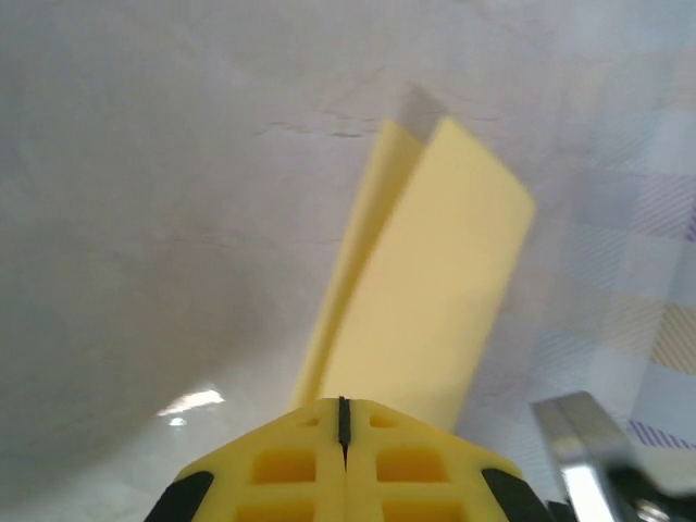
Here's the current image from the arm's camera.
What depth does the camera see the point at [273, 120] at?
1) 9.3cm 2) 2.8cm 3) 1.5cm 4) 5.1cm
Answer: 1)
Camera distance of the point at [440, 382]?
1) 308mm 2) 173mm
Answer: 2)
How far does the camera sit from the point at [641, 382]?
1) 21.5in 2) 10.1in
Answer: 1)
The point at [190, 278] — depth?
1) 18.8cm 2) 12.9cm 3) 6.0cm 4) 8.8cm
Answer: 4)
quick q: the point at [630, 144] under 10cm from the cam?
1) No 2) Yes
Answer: 1)
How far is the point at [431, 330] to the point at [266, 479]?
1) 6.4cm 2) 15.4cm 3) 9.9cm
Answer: 3)
